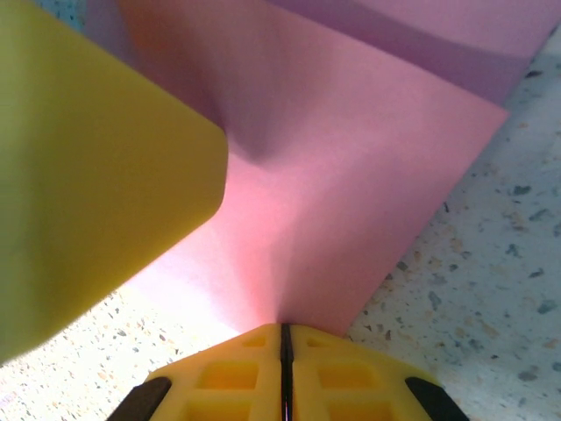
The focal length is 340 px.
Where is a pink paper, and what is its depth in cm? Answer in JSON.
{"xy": [353, 142], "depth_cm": 6.6}
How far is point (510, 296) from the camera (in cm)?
6.7
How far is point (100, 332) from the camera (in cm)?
13.2
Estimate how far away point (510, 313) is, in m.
0.068
